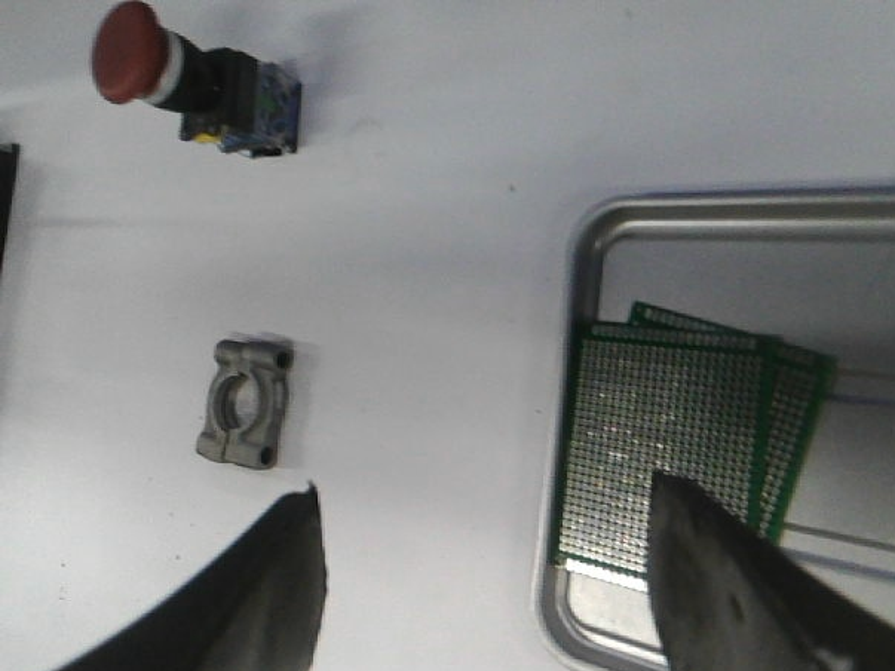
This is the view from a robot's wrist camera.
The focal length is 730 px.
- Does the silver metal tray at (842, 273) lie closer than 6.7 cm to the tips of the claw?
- No
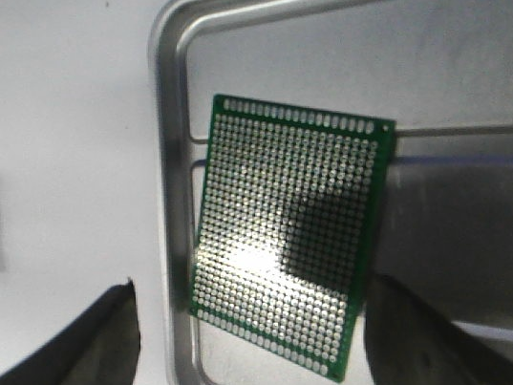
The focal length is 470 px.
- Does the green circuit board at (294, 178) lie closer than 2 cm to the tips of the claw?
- No
